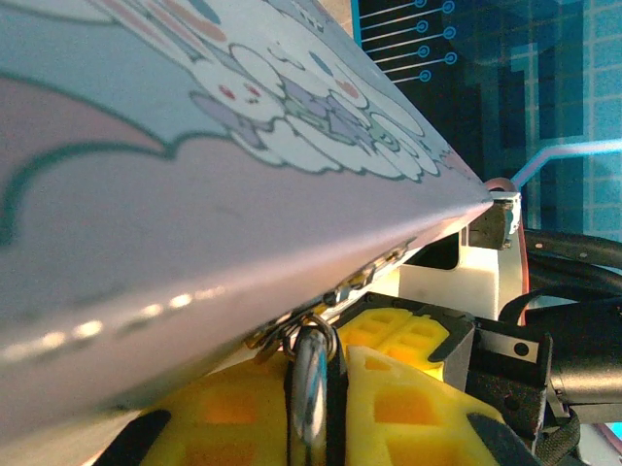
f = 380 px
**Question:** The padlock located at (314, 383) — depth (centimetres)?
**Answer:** 6.3 centimeters

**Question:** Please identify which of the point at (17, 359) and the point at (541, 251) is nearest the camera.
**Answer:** the point at (17, 359)

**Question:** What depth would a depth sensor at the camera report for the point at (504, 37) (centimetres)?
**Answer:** 53.4 centimeters

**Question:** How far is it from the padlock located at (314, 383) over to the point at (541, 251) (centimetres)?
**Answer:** 45.7 centimeters

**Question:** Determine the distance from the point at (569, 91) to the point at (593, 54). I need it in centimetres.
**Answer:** 5.0 centimeters

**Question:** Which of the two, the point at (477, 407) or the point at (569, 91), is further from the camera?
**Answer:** the point at (569, 91)

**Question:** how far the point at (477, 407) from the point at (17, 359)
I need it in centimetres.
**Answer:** 6.6 centimeters

